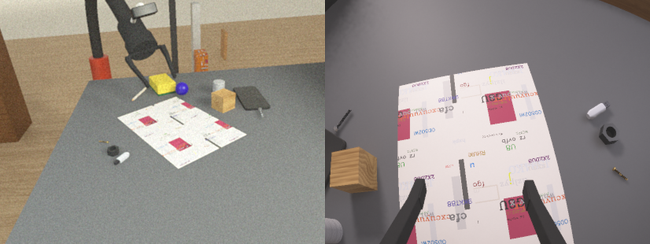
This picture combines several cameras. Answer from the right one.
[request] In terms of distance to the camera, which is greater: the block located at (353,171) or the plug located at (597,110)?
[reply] The plug.
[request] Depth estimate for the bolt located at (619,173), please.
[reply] Approx. 10.2 inches.
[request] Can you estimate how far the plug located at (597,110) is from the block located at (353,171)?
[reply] Approx. 13.1 inches.
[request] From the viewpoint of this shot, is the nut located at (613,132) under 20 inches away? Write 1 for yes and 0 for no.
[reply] 1
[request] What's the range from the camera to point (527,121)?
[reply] Approx. 11.9 inches.
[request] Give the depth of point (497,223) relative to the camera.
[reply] Approx. 9.7 inches.
